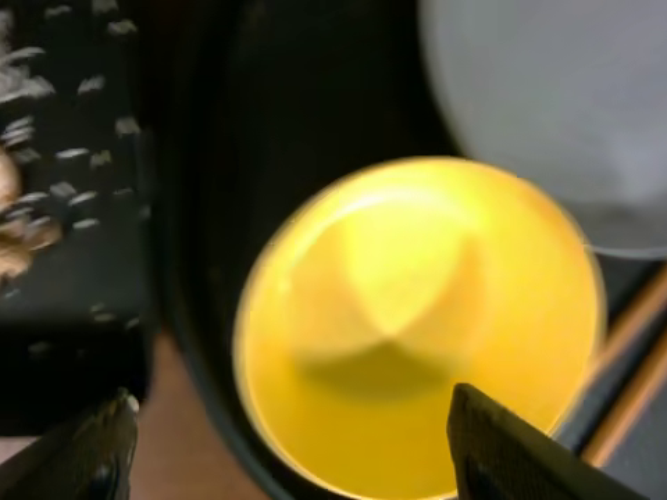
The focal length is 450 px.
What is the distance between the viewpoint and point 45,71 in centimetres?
15.2

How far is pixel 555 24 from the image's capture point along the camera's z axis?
0.583 feet

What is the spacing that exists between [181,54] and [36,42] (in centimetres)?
5.0

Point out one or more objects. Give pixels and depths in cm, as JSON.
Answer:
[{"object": "yellow bowl", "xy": [420, 327], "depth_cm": 19.6}]

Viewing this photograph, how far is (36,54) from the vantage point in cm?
15.0

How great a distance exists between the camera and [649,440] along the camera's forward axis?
233 mm

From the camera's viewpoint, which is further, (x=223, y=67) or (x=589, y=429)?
(x=589, y=429)

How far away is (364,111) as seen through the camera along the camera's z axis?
174mm

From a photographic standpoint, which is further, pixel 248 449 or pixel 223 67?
pixel 248 449

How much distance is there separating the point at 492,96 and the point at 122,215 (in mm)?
150

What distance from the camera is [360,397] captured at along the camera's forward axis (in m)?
0.19

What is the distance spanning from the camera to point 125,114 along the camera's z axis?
0.16m

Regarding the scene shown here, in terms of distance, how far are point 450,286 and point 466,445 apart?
109 mm

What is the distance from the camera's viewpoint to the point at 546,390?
0.17 meters

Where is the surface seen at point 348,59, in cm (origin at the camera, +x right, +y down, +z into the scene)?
(0.5, -7.1, 16.9)

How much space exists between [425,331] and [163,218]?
11.7 cm

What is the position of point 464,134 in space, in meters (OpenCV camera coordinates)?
(0.051, -0.045, 0.180)

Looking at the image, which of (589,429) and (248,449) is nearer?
(248,449)
